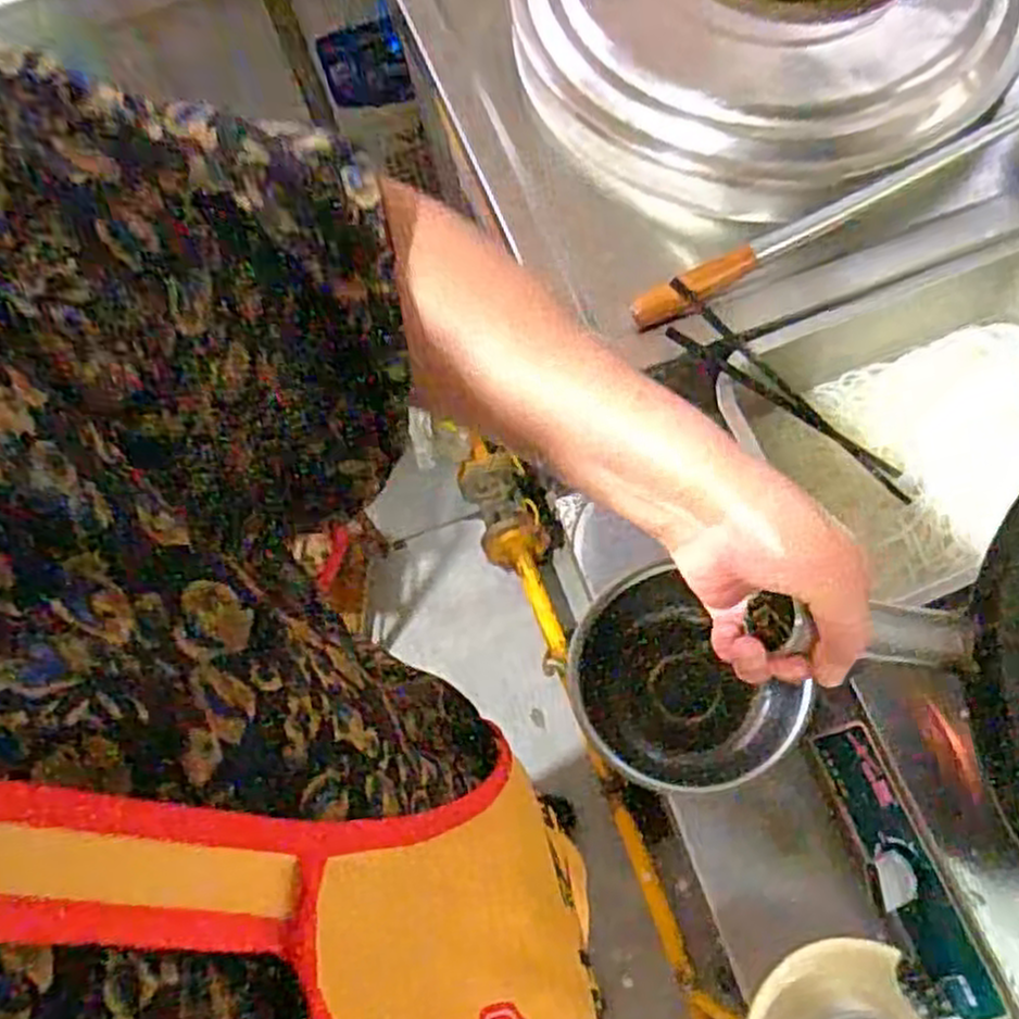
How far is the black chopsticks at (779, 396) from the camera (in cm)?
73.3
